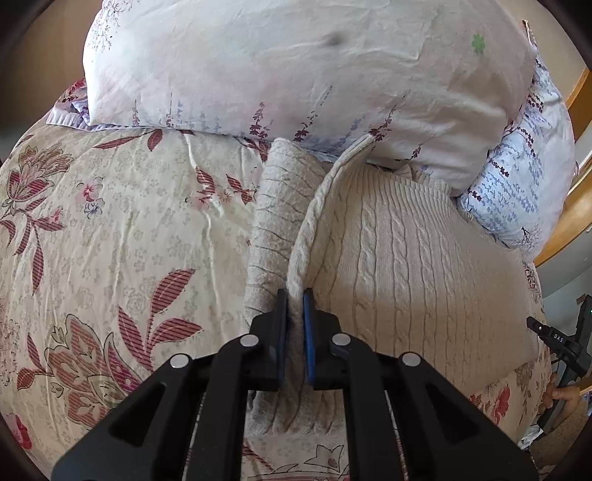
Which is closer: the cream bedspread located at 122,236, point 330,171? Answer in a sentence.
Of the cream bedspread located at 122,236 and point 330,171, the lower depth value goes to the cream bedspread located at 122,236.
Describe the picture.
A black gripper is holding a fold of a cream cable-knit garment on a floral bedspread, with patterned pillows behind it and a hand holding another black gripper at the right.
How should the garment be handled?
Grip it gently and lift it slowly so the knit doesn't snag or stretch.
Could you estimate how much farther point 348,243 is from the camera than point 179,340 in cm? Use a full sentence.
The distance from the camera to point 348,243 minus the distance to point 179,340 comes out to 4.4 cm.
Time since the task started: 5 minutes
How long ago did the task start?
The task started 5 minutes ago.
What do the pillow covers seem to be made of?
They seem to be made of a soft woven fabric, possibly cotton.
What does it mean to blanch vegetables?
Boil briefly, then cool in ice water.
